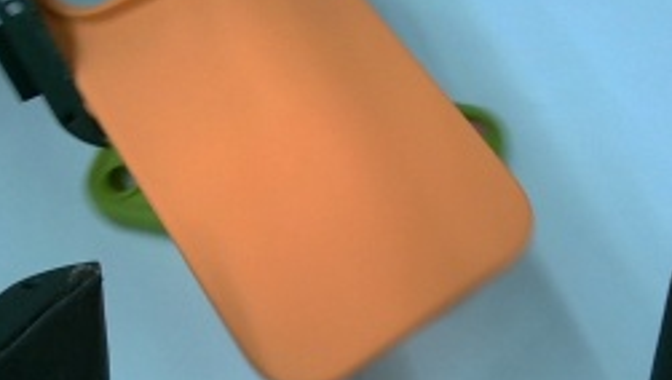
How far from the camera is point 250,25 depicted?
153mm

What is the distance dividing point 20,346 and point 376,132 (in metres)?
0.096

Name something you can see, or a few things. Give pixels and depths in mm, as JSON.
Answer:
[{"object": "orange phone case", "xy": [290, 161], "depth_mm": 135}]

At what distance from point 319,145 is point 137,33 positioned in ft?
0.185

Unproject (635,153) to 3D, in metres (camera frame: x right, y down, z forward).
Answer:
(0.118, -0.014, 0.234)

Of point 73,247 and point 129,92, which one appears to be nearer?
point 129,92

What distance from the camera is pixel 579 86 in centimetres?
25.0

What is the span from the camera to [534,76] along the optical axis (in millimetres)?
252

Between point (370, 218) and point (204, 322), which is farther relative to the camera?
point (204, 322)

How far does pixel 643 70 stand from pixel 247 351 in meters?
0.219

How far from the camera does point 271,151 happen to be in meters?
0.136

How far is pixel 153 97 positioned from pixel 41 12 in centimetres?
4.0

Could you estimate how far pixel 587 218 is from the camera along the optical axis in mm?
220

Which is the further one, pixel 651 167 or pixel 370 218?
pixel 651 167

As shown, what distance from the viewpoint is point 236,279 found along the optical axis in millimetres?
122

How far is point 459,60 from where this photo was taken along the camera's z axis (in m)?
0.256

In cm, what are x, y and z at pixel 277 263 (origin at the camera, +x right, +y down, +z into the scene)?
(-1.3, 1.6, 12.4)

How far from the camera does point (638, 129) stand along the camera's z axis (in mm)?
239
